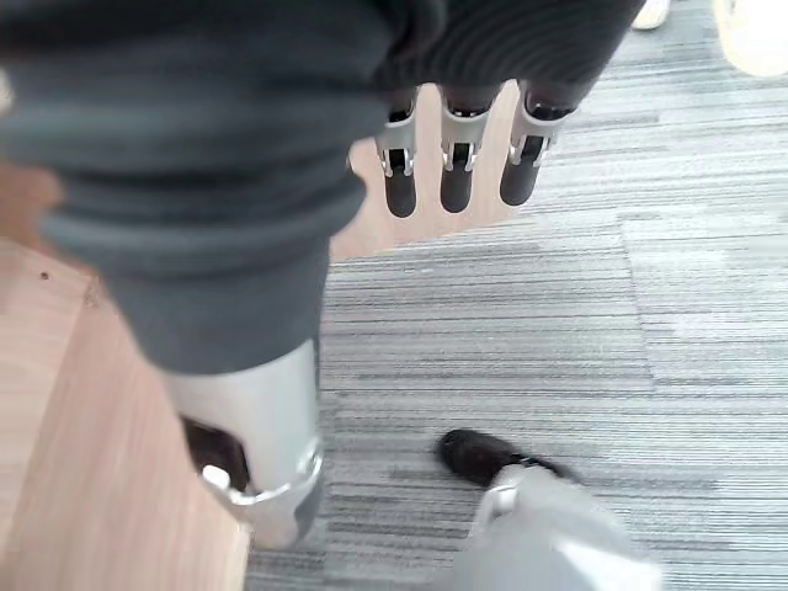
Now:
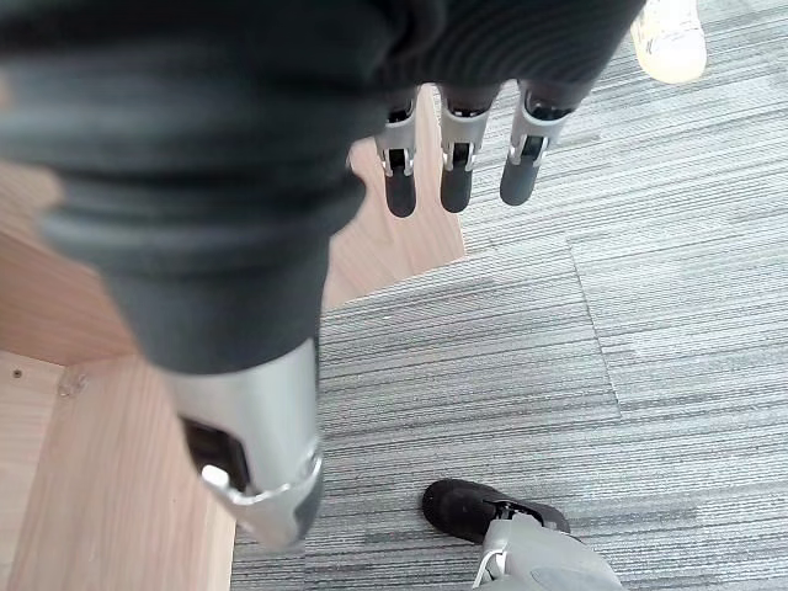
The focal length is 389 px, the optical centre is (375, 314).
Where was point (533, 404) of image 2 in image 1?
[569, 369]
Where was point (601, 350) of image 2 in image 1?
[641, 326]
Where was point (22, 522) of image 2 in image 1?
[42, 421]
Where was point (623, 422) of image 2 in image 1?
[656, 396]
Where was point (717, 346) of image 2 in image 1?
[754, 336]
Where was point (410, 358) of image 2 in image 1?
[447, 313]
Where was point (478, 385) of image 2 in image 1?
[514, 346]
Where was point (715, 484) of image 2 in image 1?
[739, 461]
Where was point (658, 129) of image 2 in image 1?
[722, 120]
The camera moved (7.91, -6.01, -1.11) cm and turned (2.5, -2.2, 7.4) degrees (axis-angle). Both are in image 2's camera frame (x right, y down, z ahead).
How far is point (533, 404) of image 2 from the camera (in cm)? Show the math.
In image 1: (569, 369)
Lens distortion: small
Corrected for the turn = (569, 369) rotated by (-2.5, 2.2, -7.4) degrees = (596, 361)
Parallax in x = 596 - 533 = 63 px
Pixels from centre = 596 - 375 = 221 px
Depth = (focal length * move right - pixels from centre * move ahead) / parallax = (389 * 7.91 - 221 * (-1.11)) / 63 = (3076.99 - (-245.31)) / 63 = 3322.3 / 63 = 52.7 cm
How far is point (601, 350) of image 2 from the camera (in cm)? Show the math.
In image 1: (641, 326)
Lens distortion: small
Corrected for the turn = (641, 326) rotated by (-2.5, 2.2, -7.4) degrees = (664, 307)
Parallax in x = 664 - 601 = 63 px
Pixels from centre = 664 - 375 = 289 px
Depth = (focal length * move right - pixels from centre * move ahead) / parallax = (389 * 7.91 - 289 * (-1.11)) / 63 = (3076.99 - (-320.79)) / 63 = 3397.78 / 63 = 53.9 cm
